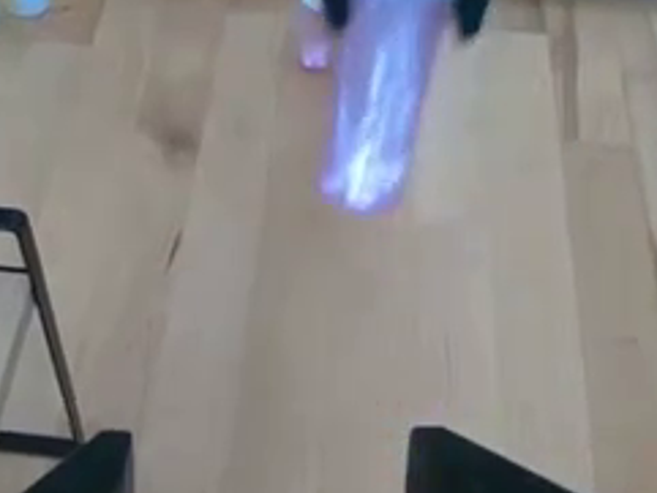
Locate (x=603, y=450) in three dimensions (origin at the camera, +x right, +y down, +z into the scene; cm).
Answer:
(14.3, 10.9, 48.1)

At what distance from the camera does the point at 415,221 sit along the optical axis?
567 mm

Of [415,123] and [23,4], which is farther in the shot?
[23,4]

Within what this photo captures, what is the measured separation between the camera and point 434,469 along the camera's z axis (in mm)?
102

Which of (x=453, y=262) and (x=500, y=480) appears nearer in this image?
(x=500, y=480)

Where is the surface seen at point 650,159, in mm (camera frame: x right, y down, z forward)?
(207, -56, 618)

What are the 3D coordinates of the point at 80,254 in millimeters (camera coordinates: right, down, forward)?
(-154, 5, 527)

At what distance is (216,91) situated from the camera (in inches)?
24.63

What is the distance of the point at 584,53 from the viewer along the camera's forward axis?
2.231 feet

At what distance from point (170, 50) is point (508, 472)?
59.9 cm

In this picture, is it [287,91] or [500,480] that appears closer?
[500,480]

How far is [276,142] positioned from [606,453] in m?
0.28

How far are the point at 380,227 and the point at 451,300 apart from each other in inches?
2.63

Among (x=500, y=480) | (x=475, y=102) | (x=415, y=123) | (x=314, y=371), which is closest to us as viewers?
(x=500, y=480)

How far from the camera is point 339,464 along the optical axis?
459 millimetres

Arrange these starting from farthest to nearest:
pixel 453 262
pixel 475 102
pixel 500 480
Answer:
pixel 475 102 > pixel 453 262 > pixel 500 480

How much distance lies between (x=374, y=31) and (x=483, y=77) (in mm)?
464

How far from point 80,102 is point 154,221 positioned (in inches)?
4.89

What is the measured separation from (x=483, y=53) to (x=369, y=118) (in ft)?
1.57

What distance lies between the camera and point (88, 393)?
46.9cm

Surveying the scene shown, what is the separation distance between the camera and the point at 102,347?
488mm

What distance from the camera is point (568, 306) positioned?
0.54m

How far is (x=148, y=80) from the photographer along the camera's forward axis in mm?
628
